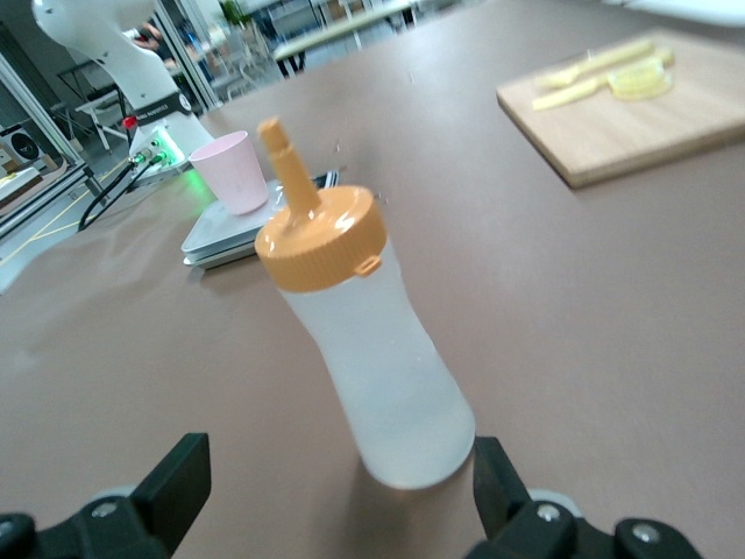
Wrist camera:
1. Teleop check: in the wrist view, should I jog up or down to line up with the bottle @ (x=324, y=249), and how far?
(1) 0.071 m up (2) 0.071 m down
1
2. Estimate how much forward motion is left before the fingertips draw even with the pink cup @ (x=226, y=162).
(1) 0.206 m (2) 0.371 m
2
3. Looking at the image, how far left or right of the fingertips is the bottle @ (x=324, y=249)? (in meters)
0.007 m to the left
4. Move the end effector until it points at the pink cup @ (x=226, y=162) — how far in each direction, sideways and vertical?
(1) 0.156 m to the right, 0.154 m down (2) 0.156 m to the right, 0.154 m up (3) 0.156 m to the left, 0.154 m up (4) 0.156 m to the left, 0.154 m down
3
